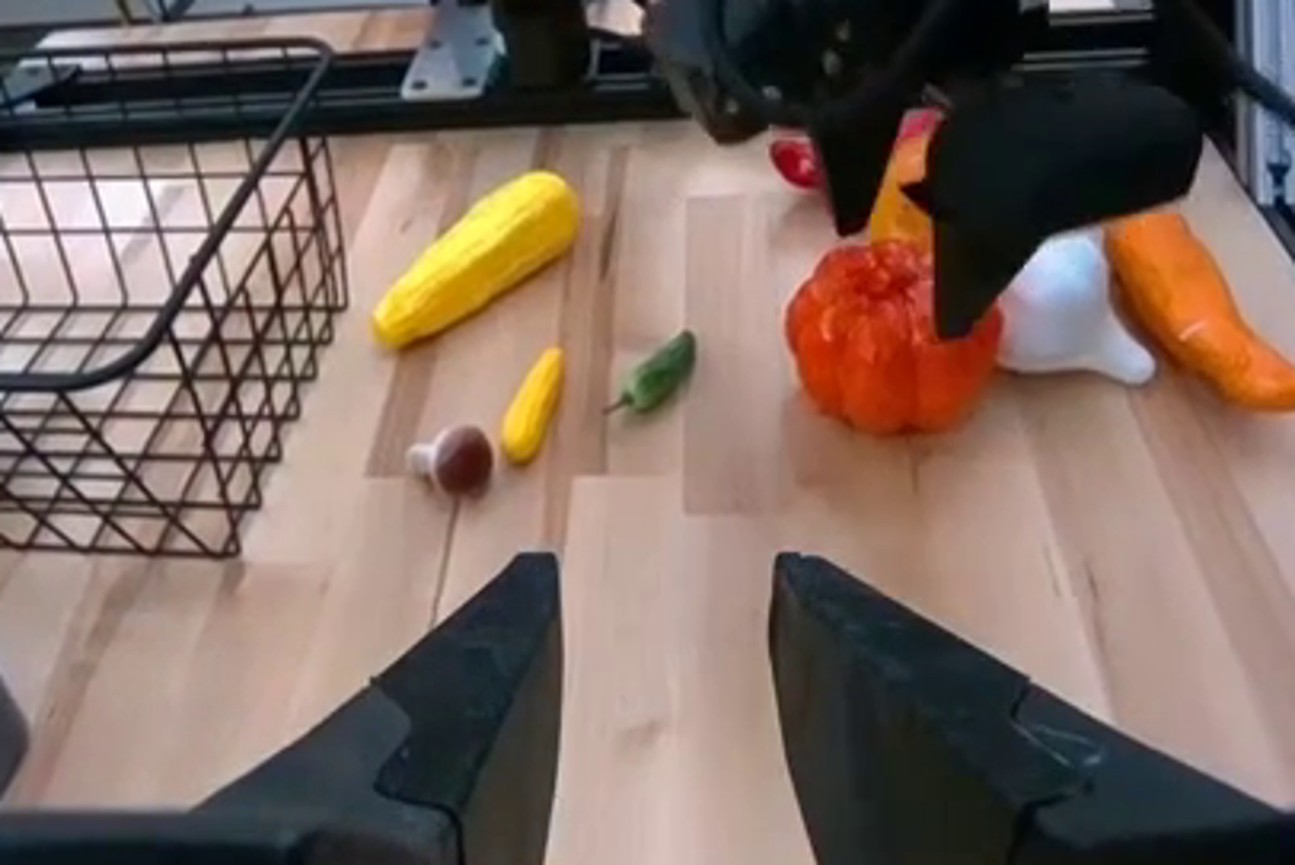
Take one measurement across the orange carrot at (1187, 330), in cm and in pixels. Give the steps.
Physical span ≈ 3.3 cm
Opposite edges: (1162, 351), (1232, 295)
Span in the image = √((1232 − 1162)² + (351 − 295)²) = 90 px
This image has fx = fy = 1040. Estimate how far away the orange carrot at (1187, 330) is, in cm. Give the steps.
Distance = focal length × physical span / span in the image = 1040 × 3.3 / 90 = 38.1 cm
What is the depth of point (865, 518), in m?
0.385
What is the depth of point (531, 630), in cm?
8.6
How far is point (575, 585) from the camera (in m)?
0.376
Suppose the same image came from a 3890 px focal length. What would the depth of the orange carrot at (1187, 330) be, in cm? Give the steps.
Distance = focal length × physical span / span in the image = 3890 × 3.3 / 90 = 142.6 cm
